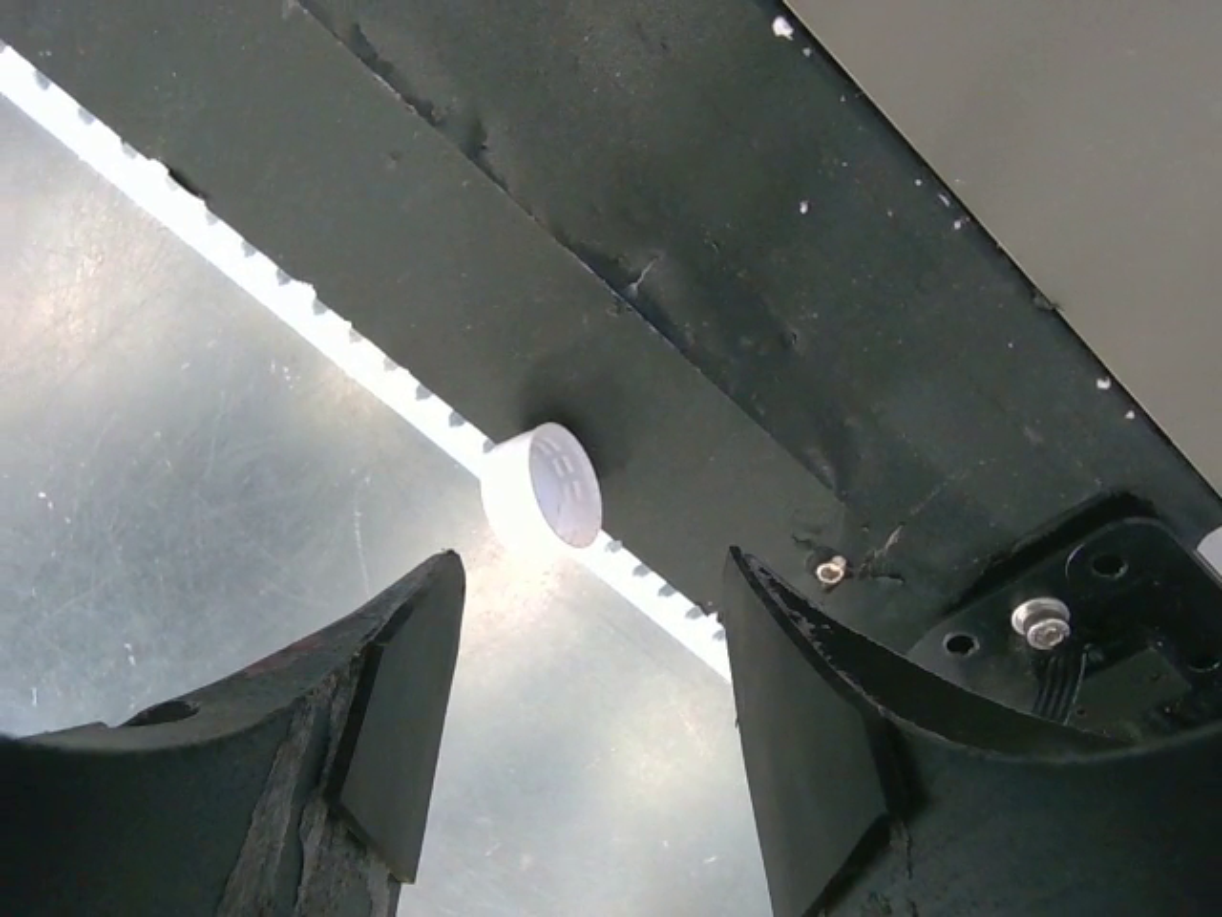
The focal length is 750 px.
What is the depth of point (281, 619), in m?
0.25
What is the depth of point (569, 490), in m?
0.18
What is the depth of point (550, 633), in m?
0.23
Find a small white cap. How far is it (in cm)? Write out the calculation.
Location: (541, 495)
Edge pixels: (518, 437), (563, 550)
Size in the image = sqrt((563 - 518)^2 + (550 - 437)^2) = 122 px
Actual size: about 2.8 cm
Distance = focal length * actual size / size in the image = 750 * 2.8 / 122 = 17.2 cm
